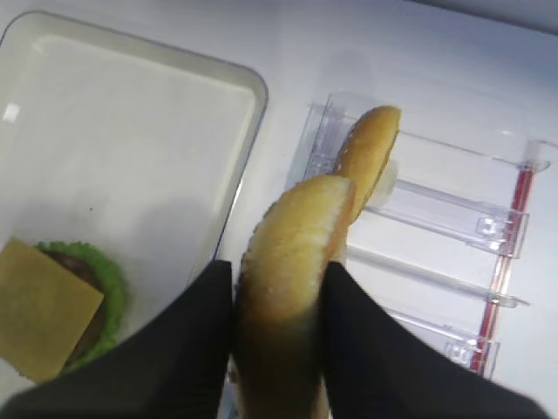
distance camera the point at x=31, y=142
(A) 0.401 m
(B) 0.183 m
(A)

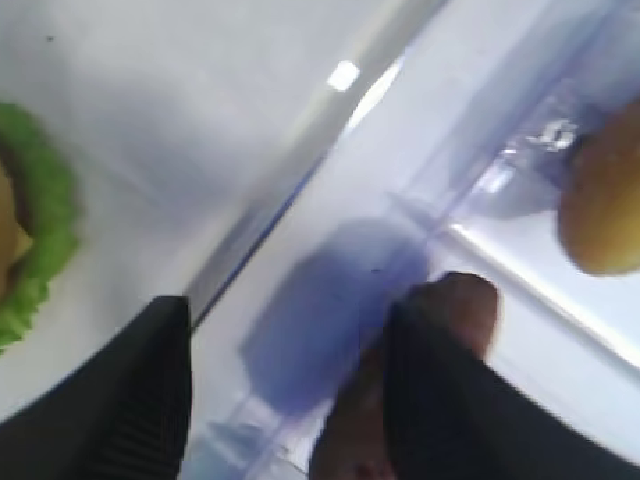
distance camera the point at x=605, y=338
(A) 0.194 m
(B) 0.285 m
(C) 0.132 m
(B)

